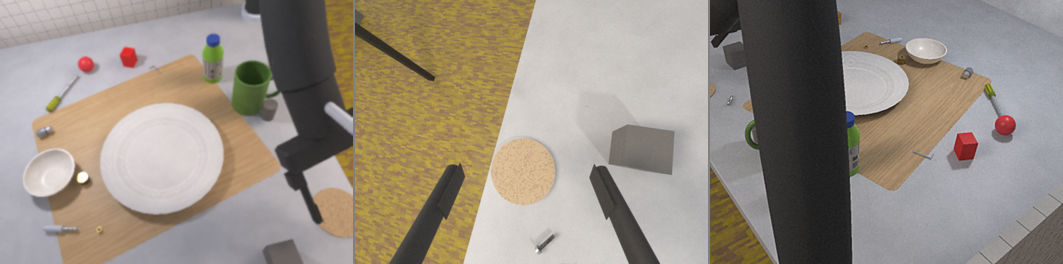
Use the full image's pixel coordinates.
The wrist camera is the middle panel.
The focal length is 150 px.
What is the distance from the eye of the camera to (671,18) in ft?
0.73

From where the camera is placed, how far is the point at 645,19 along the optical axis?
0.748 ft

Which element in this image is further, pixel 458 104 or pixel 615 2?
pixel 458 104

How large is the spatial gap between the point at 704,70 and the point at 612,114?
5.18 inches

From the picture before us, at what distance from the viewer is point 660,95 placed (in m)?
0.21

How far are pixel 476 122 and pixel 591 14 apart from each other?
39.83 inches

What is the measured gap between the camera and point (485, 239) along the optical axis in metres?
0.21

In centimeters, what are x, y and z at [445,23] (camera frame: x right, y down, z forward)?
(-74.2, -93.2, 131.7)

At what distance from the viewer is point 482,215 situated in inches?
8.42

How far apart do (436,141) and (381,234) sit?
0.74m

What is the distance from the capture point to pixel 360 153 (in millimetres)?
1216

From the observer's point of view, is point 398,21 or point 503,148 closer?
point 503,148

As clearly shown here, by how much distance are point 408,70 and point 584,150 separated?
1.64 meters

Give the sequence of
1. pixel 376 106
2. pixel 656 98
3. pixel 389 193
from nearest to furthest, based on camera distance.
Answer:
1. pixel 656 98
2. pixel 389 193
3. pixel 376 106

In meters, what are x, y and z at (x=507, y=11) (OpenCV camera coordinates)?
(-0.199, -0.978, 1.243)

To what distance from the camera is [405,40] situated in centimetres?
135.2

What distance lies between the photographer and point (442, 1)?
136.4cm
